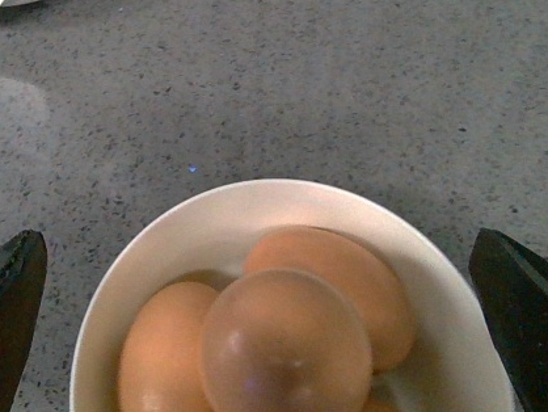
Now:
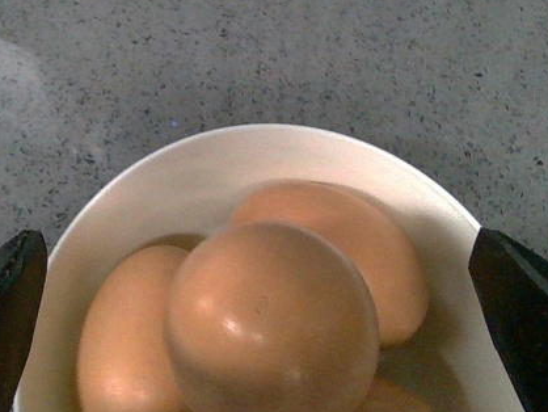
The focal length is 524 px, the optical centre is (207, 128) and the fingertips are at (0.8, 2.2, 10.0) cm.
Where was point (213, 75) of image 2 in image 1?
[226, 125]
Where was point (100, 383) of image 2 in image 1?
[140, 400]
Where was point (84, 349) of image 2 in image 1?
[125, 371]
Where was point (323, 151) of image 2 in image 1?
[326, 203]
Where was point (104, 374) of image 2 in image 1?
[143, 392]
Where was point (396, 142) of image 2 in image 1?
[389, 189]
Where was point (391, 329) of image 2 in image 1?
[382, 357]
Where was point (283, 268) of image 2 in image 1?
[296, 307]
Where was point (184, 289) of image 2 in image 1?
[215, 323]
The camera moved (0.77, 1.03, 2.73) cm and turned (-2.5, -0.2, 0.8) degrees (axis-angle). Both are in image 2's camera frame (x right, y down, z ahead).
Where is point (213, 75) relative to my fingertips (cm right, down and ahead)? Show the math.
Same point in image 1: (226, 125)
Lens distortion: small
Without the rotation = (226, 125) rotated by (2.5, 0.2, -0.8) degrees = (228, 102)
Parallax in y = 102 − 75 = 27 px
Pixels from centre = 102 − 128 = -26 px
Depth = (focal length × move down − pixels from centre × move ahead) ÷ parallax = (524 × 1.03 − (-26) × 2.73) ÷ 27 = (539.72 − (-70.98)) ÷ 27 = 610.7 ÷ 27 = 22.6 cm
Right of the camera = (x − centre x) × depth ÷ focal length = (213 − 207) × 22.6 ÷ 524 = 0.3 cm
Down from the camera = (y − centre y) × depth ÷ focal length = (75 − 128) × 22.6 ÷ 524 = -2.3 cm
From the fingertips = (right, down, depth) − fingertips = (0.3, -2.3, 22.6) − (0.8, 2.2, 10.0) = (-0.5, -4.5, 12.6) cm
Is that point where the fingertips would close? no
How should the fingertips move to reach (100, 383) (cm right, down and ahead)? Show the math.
Same point in image 1: (140, 400)
Lens distortion: small
Without the rotation = (140, 400) rotated by (2.5, 0.2, -0.8) degrees = (147, 372)
Parallax in x = 147 − 100 = 47 px
Pixels from centre = 147 − 207 = -60 px
Depth = (focal length × move right − pixels from centre × move ahead) ÷ parallax = (524 × 0.77 − (-60) × 2.73) ÷ 47 = (403.48 − (-163.8)) ÷ 47 = 567.28 ÷ 47 = 12.1 cm
Right of the camera = (x − centre x) × depth ÷ focal length = (100 − 207) × 12.1 ÷ 524 = -2.5 cm
Down from the camera = (y − centre y) × depth ÷ focal length = (383 − 128) × 12.1 ÷ 524 = 5.9 cm
From the fingertips = (right, down, depth) − fingertips = (-2.5, 5.9, 12.1) − (0.8, 2.2, 10.0) = (-3.3, 3.7, 2.1) cm
Is that point where the fingertips would close? no
